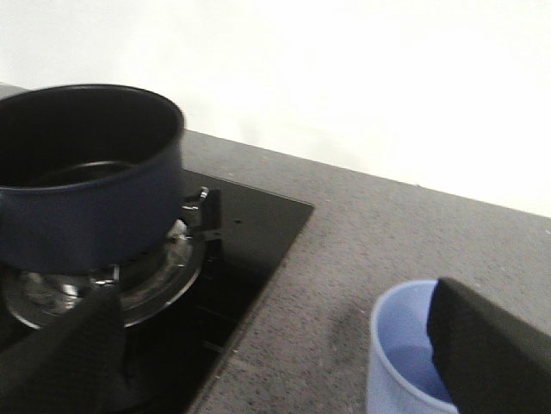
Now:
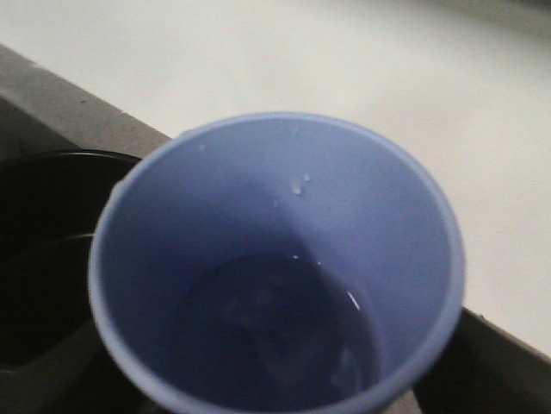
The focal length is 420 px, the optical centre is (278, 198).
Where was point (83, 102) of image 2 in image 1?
hidden
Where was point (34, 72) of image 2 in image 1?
[0, 87]
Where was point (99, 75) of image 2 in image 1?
[61, 74]
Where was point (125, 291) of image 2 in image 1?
on the gripper
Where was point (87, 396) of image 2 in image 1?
on the gripper
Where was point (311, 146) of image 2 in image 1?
out of view
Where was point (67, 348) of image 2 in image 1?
on the gripper
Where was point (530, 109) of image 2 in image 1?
out of view
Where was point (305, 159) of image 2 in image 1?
out of view
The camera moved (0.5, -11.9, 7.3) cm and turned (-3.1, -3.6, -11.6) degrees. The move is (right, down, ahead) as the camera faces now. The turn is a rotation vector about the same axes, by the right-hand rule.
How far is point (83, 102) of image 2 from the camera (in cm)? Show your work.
Same point in image 1: hidden, so can't triangulate
Depth by eye ~ 62.3 cm
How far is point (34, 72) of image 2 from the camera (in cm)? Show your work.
Same point in image 1: (0, 87)
Lens distortion: small
Without the rotation = (0, 87) rotated by (3.1, 3.6, 11.6) degrees = (61, 17)
Shift in y = 17 - 72 = -55 px
Pixels from centre = 17 - 198 = -181 px
Depth = (focal length * move down - pixels from centre * move ahead) / shift = (420 * (-11.9) - (-181) * 7.3) / (-55) = (-4998 - (-1321.3)) / (-55) = -3676.7 / (-55) = 66.8 cm
